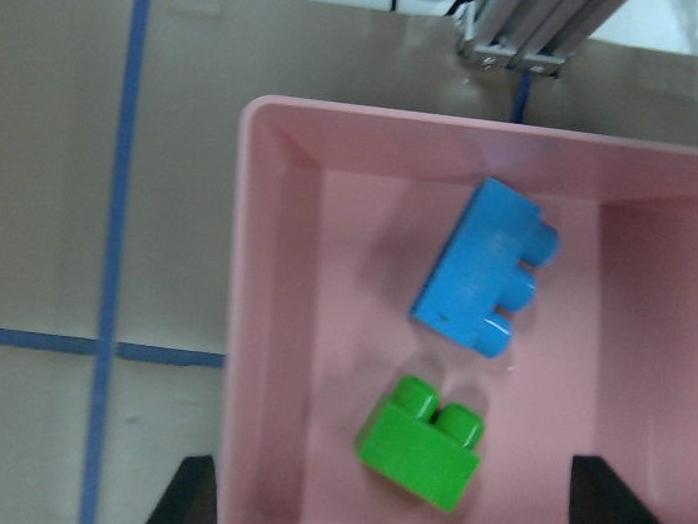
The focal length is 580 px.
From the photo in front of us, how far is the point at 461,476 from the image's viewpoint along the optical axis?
357 millimetres

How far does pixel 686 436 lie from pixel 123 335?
38.7 cm

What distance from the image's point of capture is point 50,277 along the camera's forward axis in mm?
381

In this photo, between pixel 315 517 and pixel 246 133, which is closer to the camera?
pixel 246 133

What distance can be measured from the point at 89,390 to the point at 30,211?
0.406 feet

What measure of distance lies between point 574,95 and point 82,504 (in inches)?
16.75

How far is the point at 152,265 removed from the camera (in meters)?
0.384

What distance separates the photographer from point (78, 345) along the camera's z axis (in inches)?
14.98

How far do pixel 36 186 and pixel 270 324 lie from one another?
0.178 metres

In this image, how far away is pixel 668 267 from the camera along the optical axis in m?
0.398

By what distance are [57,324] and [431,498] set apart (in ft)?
0.865

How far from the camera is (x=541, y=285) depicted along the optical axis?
392mm

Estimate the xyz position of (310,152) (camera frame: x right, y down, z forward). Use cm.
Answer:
(-2.4, -6.7, 35.0)

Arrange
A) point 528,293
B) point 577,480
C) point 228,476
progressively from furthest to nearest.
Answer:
point 528,293 > point 228,476 > point 577,480

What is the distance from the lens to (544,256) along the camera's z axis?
0.371 m

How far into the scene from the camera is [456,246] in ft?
1.181

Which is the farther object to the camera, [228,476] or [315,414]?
[315,414]

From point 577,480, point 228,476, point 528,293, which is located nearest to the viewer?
point 577,480

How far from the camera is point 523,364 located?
39.1cm

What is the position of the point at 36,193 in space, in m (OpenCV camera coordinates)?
(-0.205, -0.045, 0.382)

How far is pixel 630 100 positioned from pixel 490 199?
13.5cm

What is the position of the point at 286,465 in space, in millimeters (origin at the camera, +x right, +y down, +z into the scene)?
(-41, 134, 383)
